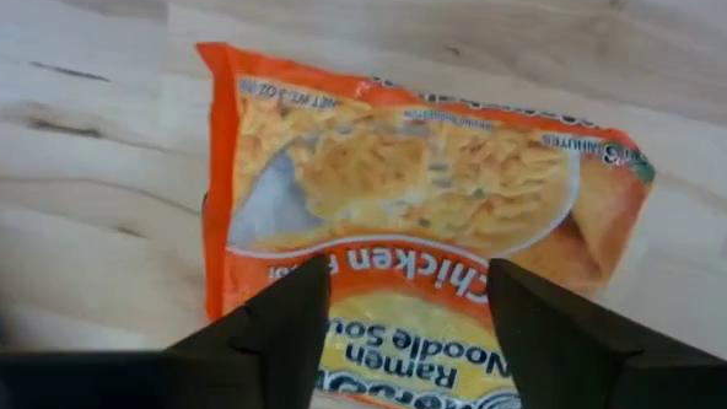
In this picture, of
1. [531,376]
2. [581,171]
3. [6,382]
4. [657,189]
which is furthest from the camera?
[657,189]

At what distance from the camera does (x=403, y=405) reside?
131 mm

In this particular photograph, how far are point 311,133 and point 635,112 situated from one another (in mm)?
108

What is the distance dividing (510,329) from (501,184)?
4.3 centimetres

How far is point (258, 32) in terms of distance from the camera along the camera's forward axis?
13.7cm

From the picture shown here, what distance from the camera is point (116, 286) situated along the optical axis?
0.17 metres

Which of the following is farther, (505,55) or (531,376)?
(505,55)

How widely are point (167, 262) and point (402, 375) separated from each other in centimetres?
10.2

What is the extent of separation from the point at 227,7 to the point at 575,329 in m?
0.14

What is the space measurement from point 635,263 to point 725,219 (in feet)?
0.11

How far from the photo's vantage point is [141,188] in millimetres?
155

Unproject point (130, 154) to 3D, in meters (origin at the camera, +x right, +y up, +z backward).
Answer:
(-0.088, 0.019, -0.152)

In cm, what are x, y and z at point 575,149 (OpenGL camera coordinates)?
(6.1, 1.6, -11.2)

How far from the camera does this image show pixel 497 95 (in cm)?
13.3

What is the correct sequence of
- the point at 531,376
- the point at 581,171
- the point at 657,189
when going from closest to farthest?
the point at 531,376, the point at 581,171, the point at 657,189

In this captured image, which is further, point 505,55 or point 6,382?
point 505,55

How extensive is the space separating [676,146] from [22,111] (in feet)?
0.77

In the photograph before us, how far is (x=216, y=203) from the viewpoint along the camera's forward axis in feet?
0.42

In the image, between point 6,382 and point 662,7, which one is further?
point 662,7

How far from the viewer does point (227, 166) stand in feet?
0.41

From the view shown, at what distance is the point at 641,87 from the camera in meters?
0.13

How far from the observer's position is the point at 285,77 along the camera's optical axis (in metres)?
0.12

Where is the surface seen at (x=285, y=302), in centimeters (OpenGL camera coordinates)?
(-1.5, -1.9, -7.6)
